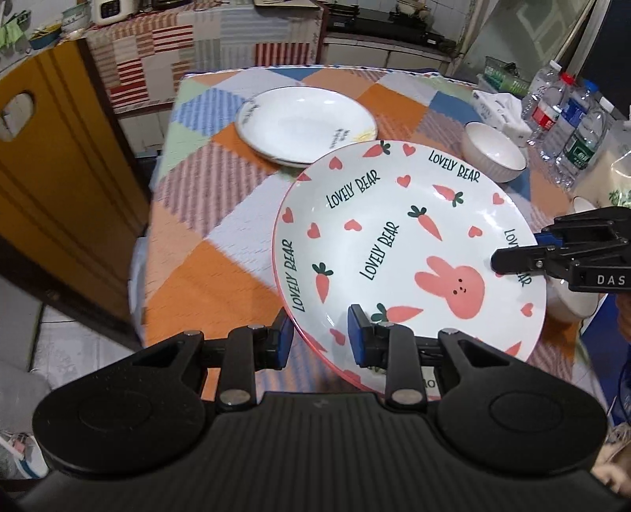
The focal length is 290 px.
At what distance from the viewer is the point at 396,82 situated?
583 millimetres

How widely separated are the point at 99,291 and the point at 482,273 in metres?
0.54

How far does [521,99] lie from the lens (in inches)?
21.74

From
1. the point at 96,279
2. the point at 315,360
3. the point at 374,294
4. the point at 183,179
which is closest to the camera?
the point at 374,294

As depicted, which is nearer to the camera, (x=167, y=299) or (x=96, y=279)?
(x=167, y=299)

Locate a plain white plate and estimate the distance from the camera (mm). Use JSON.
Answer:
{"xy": [305, 124], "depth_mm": 427}

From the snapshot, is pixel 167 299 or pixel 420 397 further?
pixel 167 299

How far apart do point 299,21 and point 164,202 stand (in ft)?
3.80

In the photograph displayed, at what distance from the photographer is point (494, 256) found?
0.621 feet

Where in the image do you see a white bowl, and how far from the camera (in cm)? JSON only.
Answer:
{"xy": [493, 151], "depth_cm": 43.2}

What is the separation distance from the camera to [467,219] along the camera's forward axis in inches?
8.34

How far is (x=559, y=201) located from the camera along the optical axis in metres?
0.44

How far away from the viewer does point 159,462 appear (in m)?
0.04

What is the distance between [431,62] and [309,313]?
166.8 centimetres

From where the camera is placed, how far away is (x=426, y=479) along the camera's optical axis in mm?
35

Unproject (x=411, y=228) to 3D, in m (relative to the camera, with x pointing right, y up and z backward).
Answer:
(0.067, 0.011, -0.207)

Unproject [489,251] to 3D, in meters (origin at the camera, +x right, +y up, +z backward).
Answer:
(0.131, -0.007, -0.200)

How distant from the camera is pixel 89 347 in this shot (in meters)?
0.84

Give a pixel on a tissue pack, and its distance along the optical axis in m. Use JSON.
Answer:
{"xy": [496, 110], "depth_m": 0.494}

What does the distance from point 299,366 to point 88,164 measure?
0.49 metres

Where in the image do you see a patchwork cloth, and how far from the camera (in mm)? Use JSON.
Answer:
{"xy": [221, 252], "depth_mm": 291}
